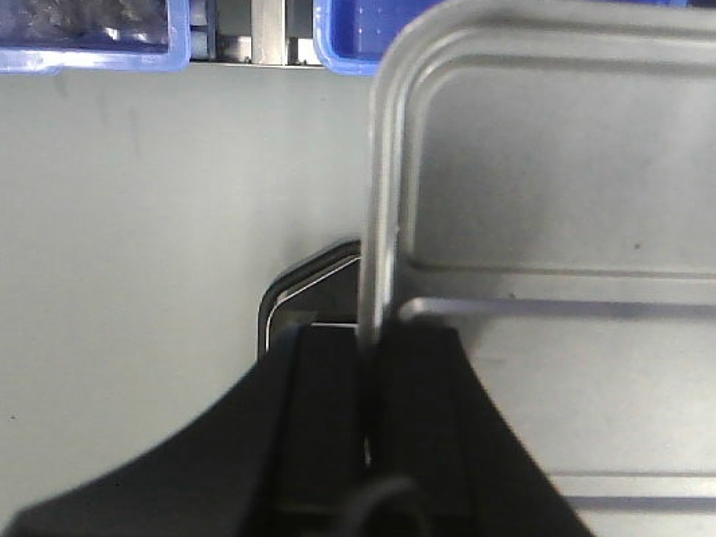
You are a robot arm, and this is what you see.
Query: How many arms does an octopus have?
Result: Eight
Query: From this vantage point, how far off is the silver tray at [587, 181]? (Unit: inches) Answer in a sentence.
Result: Seen from the camera, the silver tray at [587, 181] lies at a depth of 5.1 in.
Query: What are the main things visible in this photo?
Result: Blue plastic containers, grey metal tray-like surfaces, a plain pale surface and a dark gripper are in view.
Query: Check if the pale grey floor at [118, 232] is closer to camera than the surface at [665, 10].
Result: no
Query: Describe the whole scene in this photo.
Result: The camera looks down on a plain, pale grey-green surface, with grey metal tray-like surfaces with raised edges filling the right side. Parts of blue plastic containers show along the top, and the one at the left has something in it. A dark gripper reaches in from the bottom.
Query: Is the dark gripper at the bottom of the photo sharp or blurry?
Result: Blurry
